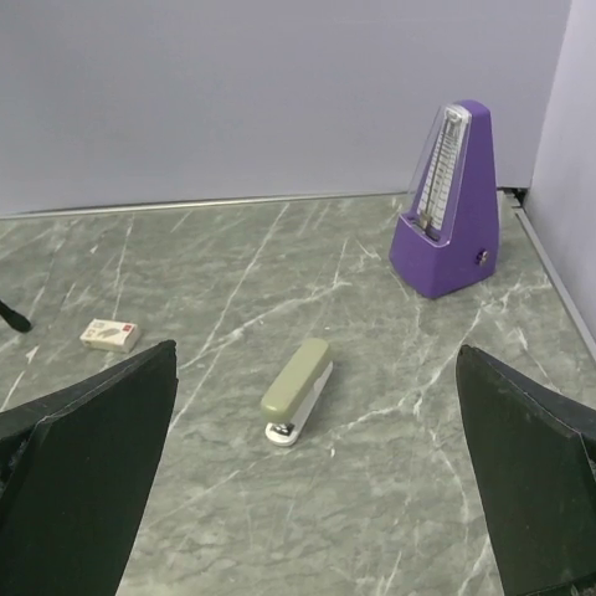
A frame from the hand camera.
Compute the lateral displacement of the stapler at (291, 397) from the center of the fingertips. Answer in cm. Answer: Left by 3.1 cm
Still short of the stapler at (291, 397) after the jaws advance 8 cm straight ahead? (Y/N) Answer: Y
